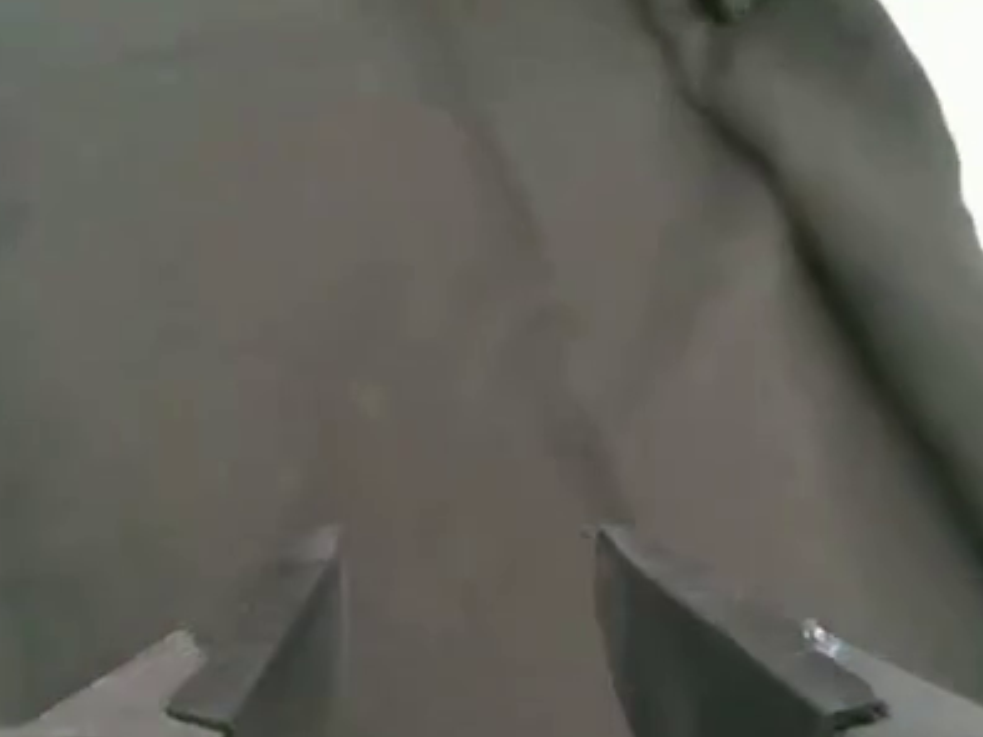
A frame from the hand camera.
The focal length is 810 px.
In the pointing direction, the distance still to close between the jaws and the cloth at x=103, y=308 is 5.4 cm.
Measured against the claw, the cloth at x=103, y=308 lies left.
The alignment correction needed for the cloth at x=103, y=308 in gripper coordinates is 6.7 cm to the left and 2.6 cm up.
